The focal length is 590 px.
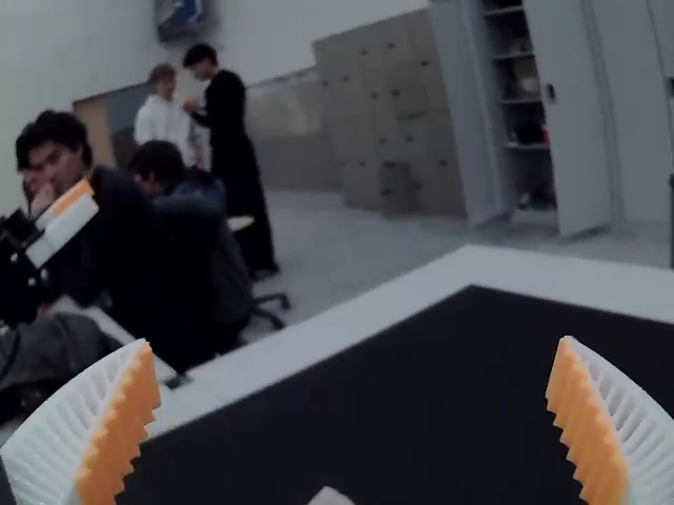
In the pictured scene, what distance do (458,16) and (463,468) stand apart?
3842mm

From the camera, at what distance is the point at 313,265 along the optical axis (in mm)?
4181

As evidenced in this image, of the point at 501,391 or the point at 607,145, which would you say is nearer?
the point at 501,391

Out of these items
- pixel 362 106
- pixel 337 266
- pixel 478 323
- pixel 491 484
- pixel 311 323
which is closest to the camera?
pixel 491 484

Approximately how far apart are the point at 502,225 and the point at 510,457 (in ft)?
12.399

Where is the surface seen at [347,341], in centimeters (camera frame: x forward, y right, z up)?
(101.1, 0.4, -13.6)

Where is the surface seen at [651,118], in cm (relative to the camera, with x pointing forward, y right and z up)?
(311.1, 195.6, 92.6)

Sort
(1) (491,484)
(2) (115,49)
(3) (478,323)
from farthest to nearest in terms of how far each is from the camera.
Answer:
(2) (115,49) > (3) (478,323) > (1) (491,484)

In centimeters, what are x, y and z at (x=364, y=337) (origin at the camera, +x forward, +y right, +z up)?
(100.9, 3.5, -12.8)

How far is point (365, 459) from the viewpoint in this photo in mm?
657

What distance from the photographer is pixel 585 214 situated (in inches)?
140.29

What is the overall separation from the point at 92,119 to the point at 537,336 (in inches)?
267.63

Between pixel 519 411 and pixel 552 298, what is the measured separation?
0.380m

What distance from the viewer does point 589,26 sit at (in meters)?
3.188

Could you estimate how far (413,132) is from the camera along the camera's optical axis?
15.452ft

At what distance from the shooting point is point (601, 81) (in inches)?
129.68

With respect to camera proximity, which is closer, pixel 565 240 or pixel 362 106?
pixel 565 240

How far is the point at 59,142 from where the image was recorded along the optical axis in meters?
1.514

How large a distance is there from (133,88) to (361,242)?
13.344 feet

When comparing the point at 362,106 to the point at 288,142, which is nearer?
the point at 362,106

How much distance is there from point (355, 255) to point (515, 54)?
1.922m

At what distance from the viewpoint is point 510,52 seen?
12.939 ft

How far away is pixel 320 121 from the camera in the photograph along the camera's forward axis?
5.857 meters
